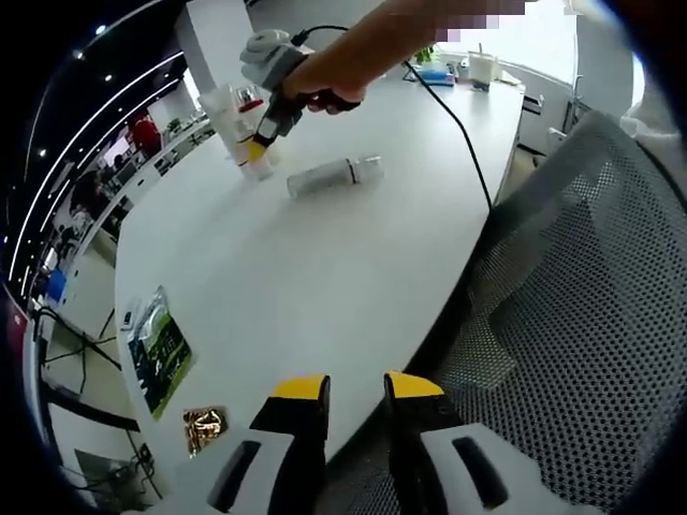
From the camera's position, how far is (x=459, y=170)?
0.265m

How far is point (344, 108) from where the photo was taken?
23.6 centimetres

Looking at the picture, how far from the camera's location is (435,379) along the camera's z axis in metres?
0.148

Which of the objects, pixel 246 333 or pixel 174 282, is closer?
pixel 246 333

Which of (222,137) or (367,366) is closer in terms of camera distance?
(367,366)

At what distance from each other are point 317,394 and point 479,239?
19.9 centimetres

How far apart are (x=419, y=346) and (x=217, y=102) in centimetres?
42.1

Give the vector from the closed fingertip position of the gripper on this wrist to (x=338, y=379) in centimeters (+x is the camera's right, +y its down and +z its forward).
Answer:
(-0.9, 2.8, 2.8)

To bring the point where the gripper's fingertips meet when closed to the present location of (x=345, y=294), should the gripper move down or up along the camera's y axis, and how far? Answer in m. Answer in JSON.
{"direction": "up", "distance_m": 0.031}

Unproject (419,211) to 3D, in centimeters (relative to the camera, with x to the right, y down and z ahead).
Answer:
(6.9, -6.3, 23.0)

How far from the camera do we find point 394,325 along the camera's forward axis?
168 mm

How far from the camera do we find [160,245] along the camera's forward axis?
1.044 ft

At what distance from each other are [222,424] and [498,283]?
26.9 centimetres

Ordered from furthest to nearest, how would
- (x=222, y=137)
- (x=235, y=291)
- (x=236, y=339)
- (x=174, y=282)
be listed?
(x=222, y=137)
(x=174, y=282)
(x=235, y=291)
(x=236, y=339)

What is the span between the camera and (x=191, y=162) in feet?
1.950

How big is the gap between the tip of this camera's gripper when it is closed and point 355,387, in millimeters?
40

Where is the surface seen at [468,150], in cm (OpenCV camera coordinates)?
(18.3, -19.2, 29.2)

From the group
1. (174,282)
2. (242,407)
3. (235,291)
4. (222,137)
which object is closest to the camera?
(242,407)

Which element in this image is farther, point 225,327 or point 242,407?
point 225,327

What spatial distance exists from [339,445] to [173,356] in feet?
0.664

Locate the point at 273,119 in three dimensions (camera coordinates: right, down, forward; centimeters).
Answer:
(-9.8, -18.4, 21.8)

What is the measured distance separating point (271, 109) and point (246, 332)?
0.249 m

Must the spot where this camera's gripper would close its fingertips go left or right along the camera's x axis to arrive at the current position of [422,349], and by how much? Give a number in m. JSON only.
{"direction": "right", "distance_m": 0.053}

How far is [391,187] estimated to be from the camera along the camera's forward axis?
0.859ft

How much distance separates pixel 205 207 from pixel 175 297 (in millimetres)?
190

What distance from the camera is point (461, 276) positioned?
181 millimetres

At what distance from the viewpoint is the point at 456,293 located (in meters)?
0.179
